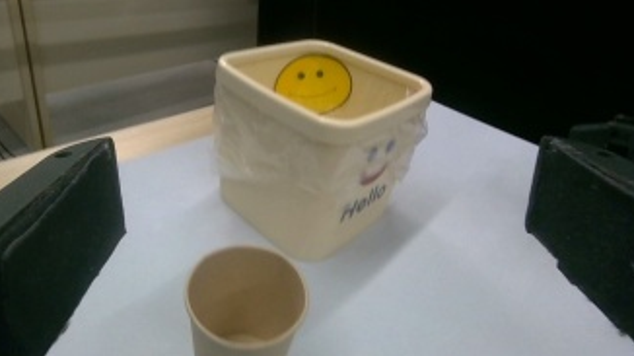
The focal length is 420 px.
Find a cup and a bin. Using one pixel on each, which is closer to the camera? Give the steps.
Cup: pixel (246, 292), depth ≈ 29.2 cm
Bin: pixel (312, 166), depth ≈ 32.3 cm
Depths: 29.2 < 32.3
Closer to the camera: cup
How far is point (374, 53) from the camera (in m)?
1.14
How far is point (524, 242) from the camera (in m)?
0.44
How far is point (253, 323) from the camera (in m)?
0.30
